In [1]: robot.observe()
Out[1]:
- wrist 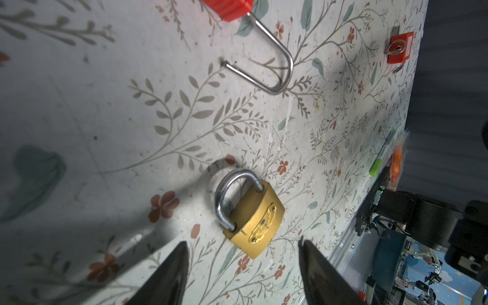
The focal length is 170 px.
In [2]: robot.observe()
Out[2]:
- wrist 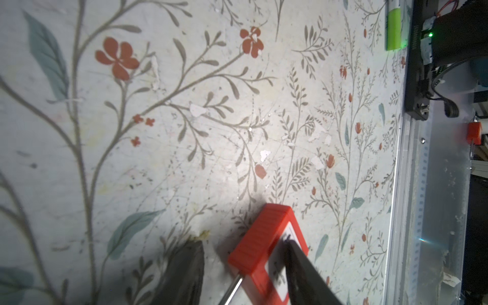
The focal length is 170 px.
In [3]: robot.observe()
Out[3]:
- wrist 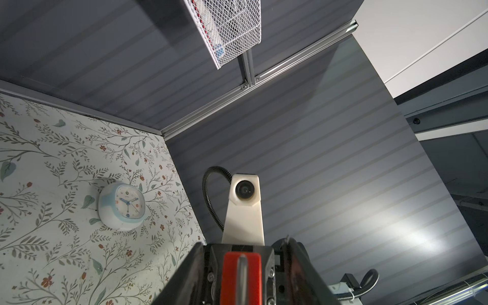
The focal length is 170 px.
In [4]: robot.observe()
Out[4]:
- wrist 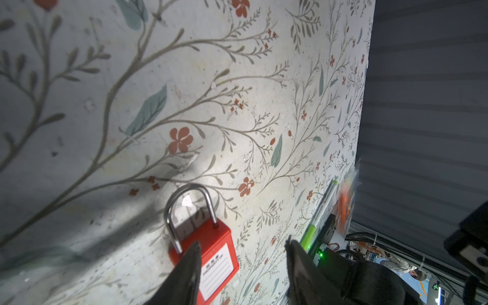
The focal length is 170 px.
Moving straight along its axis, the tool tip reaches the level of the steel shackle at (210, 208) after 32 mm.
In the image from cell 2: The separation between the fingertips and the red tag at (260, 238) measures 12 mm.
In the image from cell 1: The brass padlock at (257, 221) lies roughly 32 mm from the fingertips.
